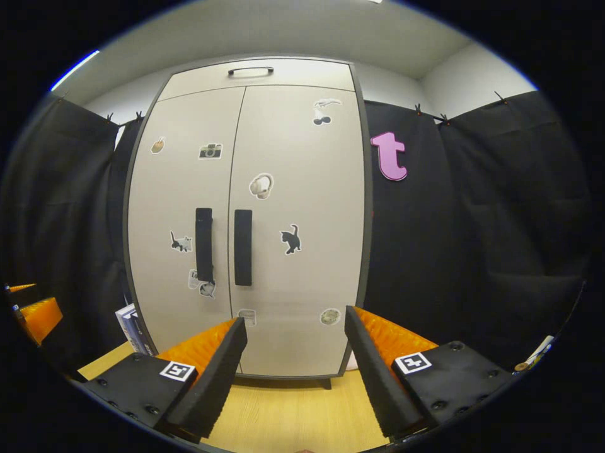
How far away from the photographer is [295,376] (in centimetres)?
41.1

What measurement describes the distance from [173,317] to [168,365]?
1.411ft

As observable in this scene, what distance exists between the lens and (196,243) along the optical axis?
1.078 ft

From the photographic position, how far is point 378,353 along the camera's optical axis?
8.0 centimetres

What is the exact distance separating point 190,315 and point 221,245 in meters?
0.215

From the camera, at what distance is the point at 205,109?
1.180ft

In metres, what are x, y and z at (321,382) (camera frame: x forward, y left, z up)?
(0.477, -0.076, -0.589)

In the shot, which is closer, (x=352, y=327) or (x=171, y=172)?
(x=352, y=327)

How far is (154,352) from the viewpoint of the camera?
1.157ft

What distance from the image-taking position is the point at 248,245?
342 millimetres

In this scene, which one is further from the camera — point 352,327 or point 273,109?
point 273,109

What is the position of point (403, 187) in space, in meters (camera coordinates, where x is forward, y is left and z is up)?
(0.871, -0.488, 0.216)

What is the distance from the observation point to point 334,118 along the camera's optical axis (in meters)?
0.381

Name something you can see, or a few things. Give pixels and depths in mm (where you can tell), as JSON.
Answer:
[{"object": "cabinet", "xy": [245, 220], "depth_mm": 340}, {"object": "wooden floor", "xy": [289, 415]}, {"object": "thin bar handle", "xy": [250, 72]}]

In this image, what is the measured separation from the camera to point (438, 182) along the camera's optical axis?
2.809ft

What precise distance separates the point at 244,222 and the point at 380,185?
741 mm

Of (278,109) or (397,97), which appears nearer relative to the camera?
(278,109)

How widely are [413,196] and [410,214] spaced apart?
103 mm
